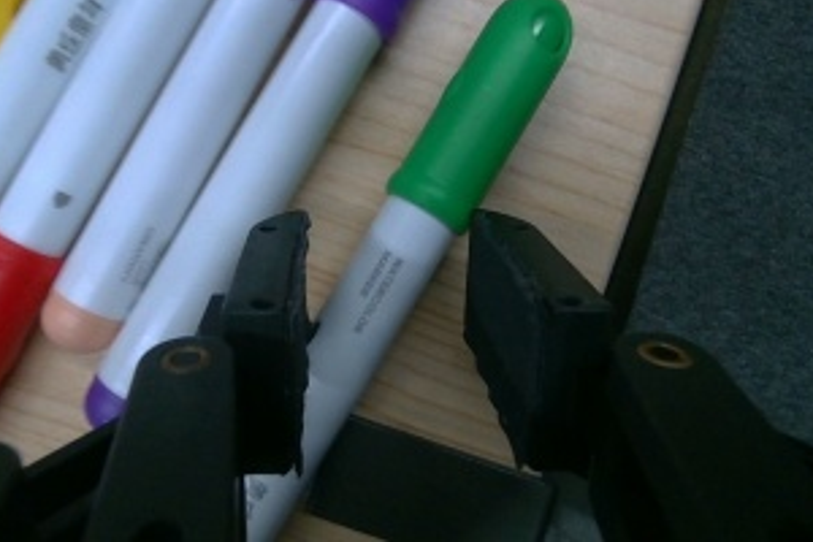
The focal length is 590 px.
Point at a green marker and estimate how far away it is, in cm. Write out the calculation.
Location: (491, 98)
Endpoints: (367, 239), (430, 277)
Size in the image = sqrt((430 - 367)**2 + (277 - 239)**2) = 74 px
Physical size ~ 1.4 cm
Depth = focal length * physical size / size in the image = 590 * 1.4 / 74 = 11.2 cm
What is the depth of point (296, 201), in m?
0.121
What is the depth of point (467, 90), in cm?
10.5
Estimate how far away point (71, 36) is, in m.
0.109
